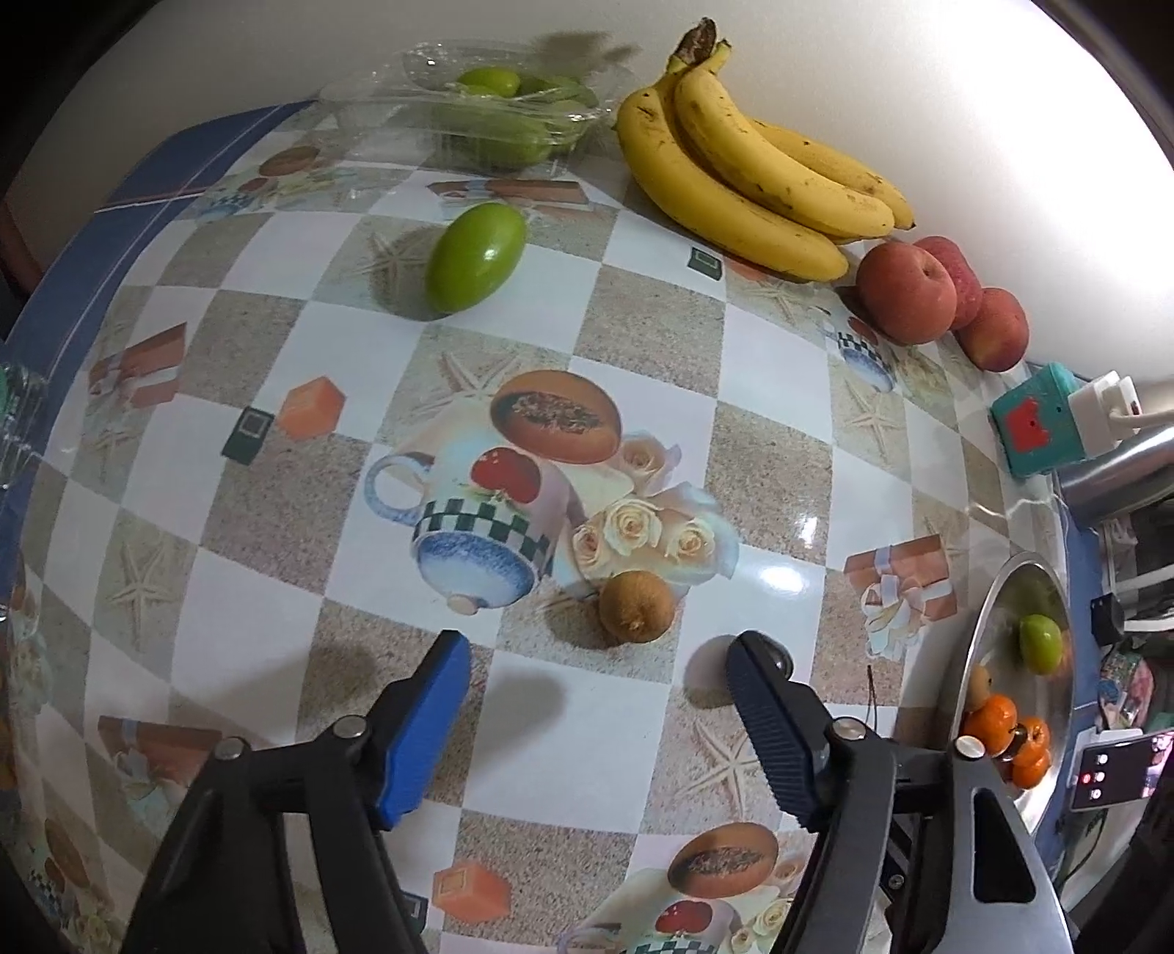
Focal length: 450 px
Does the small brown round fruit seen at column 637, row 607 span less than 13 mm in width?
Nope
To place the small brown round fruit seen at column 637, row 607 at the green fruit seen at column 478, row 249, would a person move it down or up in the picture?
Up
